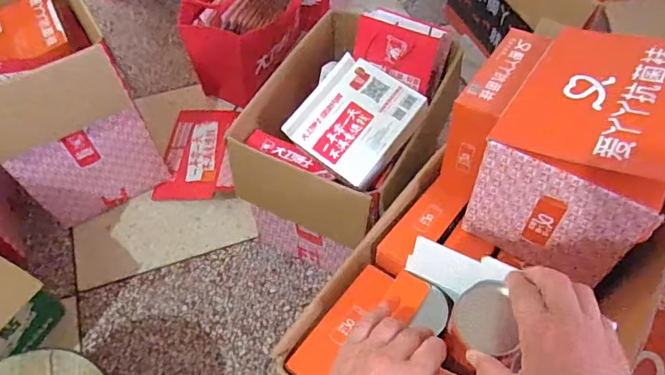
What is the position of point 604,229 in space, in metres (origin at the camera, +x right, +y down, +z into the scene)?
(0.330, 0.051, 0.576)

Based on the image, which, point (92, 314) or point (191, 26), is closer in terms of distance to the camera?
point (92, 314)

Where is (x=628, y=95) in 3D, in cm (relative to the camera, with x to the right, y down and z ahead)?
(36.3, -11.2, 58.7)

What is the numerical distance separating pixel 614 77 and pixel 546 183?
17.0cm

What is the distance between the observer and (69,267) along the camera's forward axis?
1.178 m

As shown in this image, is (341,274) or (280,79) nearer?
(341,274)

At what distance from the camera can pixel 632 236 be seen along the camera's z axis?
0.550 meters

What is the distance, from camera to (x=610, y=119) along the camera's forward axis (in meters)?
0.568

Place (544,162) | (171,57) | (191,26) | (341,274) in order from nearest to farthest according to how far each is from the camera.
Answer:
1. (544,162)
2. (341,274)
3. (191,26)
4. (171,57)

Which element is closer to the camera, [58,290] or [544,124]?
[544,124]

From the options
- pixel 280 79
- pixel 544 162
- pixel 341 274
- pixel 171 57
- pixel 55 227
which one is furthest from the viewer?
pixel 171 57

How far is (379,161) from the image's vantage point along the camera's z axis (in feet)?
2.786

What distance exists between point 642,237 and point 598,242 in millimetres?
57

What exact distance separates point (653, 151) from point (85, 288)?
1.157 metres

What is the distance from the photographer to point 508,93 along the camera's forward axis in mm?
644

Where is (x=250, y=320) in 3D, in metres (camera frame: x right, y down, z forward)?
(-0.188, 0.305, 1.099)

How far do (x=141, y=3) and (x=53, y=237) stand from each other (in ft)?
3.199

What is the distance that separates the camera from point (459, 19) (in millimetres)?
1575

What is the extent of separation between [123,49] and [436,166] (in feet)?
4.298

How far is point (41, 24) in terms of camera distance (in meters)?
1.204

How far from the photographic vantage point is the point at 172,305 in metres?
1.123

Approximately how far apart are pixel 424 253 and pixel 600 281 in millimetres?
328

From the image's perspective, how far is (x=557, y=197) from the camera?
0.585 m
